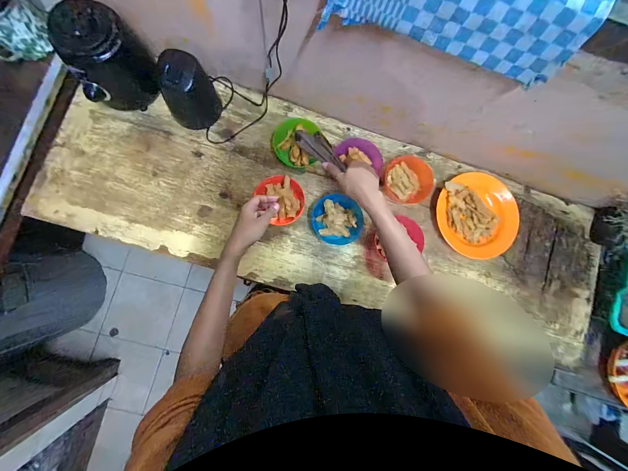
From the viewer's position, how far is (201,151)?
63.5cm

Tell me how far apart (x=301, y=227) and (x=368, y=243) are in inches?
6.55

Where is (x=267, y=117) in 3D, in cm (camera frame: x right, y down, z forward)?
(-11.3, -28.9, 66.0)

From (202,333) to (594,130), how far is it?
837 mm

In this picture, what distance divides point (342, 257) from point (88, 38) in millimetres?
654

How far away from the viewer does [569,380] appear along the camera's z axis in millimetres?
727

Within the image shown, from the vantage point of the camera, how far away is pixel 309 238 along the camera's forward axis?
0.64 m

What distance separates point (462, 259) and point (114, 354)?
1500 mm

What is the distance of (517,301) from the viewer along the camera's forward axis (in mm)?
680

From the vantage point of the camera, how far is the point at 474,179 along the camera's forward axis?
2.176 ft

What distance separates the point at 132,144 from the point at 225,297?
451mm

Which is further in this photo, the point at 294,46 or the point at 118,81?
the point at 118,81

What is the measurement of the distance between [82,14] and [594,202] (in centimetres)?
118.2

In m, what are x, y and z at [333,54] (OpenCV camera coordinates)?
(0.037, -0.340, 0.505)

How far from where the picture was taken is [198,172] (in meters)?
0.63

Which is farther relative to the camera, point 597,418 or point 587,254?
point 597,418

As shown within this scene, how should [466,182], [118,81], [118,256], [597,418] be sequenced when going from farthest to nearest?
[597,418], [118,256], [466,182], [118,81]

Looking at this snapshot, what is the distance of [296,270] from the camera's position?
63.1cm

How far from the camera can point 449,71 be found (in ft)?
1.48

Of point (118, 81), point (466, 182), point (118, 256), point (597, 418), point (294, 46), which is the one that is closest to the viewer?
point (294, 46)

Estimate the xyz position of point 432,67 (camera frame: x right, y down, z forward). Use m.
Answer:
(0.203, -0.288, 0.462)

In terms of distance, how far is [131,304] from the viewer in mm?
1274
